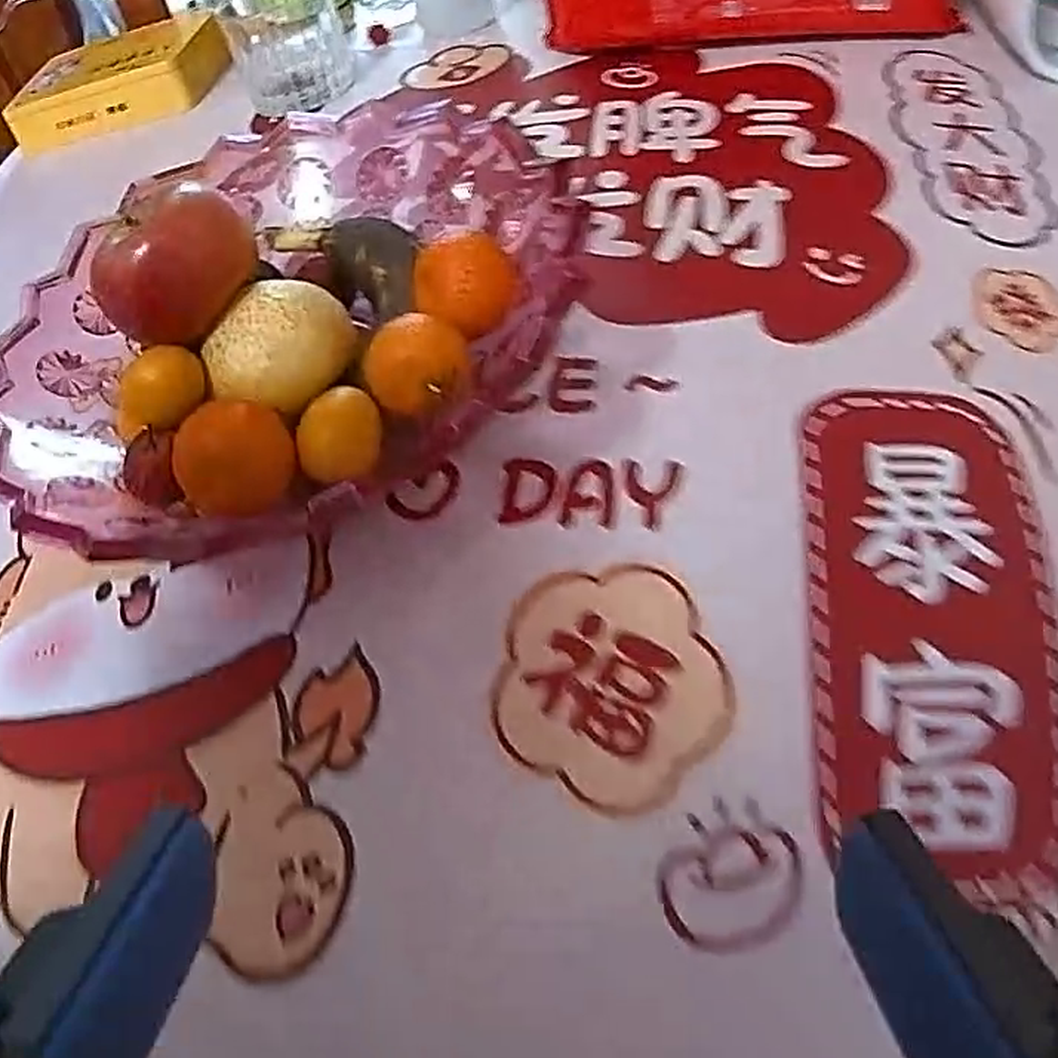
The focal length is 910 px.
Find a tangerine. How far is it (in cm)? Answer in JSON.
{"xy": [418, 365], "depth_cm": 32.3}
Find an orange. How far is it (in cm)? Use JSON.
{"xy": [237, 458], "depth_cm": 31.0}
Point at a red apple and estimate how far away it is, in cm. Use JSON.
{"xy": [163, 277], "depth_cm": 30.6}
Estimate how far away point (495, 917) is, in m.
0.27
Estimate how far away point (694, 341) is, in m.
0.39
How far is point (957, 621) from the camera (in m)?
0.30
